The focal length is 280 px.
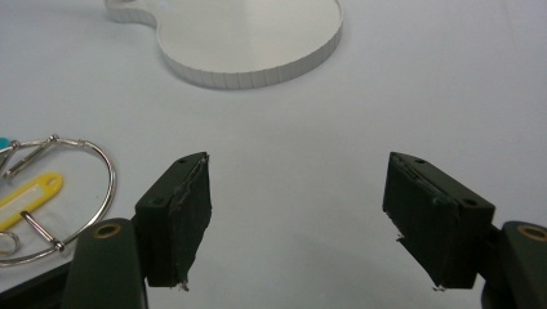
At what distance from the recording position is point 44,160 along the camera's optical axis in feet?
0.629

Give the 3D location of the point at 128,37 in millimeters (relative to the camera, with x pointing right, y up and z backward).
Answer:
(-143, 115, -275)

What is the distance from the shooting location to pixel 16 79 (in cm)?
25.0

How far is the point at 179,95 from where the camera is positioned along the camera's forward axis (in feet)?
0.720

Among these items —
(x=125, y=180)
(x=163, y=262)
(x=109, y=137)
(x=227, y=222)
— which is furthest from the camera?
(x=109, y=137)

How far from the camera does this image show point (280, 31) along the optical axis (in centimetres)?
23.9

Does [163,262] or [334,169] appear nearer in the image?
[163,262]

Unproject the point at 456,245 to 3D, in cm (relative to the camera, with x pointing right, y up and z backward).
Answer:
(4.2, -2.1, -6.4)

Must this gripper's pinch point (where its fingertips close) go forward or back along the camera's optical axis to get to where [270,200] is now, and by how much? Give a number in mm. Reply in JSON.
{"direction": "forward", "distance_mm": 50}

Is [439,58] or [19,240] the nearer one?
[19,240]

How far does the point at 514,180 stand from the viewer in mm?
158

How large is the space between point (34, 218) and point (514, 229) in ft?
0.696

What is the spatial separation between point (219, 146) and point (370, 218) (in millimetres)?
104

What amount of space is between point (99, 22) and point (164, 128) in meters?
0.189

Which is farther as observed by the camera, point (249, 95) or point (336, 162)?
point (249, 95)

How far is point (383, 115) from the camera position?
0.192 metres

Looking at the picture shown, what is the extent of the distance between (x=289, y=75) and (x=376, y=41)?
0.086 meters

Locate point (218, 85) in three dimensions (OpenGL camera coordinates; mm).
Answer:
(-42, 54, -219)

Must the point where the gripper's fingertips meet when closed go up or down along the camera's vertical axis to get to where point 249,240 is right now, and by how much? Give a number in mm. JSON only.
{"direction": "down", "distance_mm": 39}

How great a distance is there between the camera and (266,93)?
21.3cm

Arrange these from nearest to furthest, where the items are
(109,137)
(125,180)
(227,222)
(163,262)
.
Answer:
(163,262) < (227,222) < (125,180) < (109,137)

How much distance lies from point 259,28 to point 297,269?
0.653 feet

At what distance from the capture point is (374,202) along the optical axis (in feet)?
0.513

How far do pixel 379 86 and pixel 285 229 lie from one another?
0.129 m

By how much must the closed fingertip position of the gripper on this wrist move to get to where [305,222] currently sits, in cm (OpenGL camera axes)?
(0.9, -3.1, -4.1)

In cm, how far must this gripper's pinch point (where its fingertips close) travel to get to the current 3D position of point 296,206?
5.2

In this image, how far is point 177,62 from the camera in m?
0.225
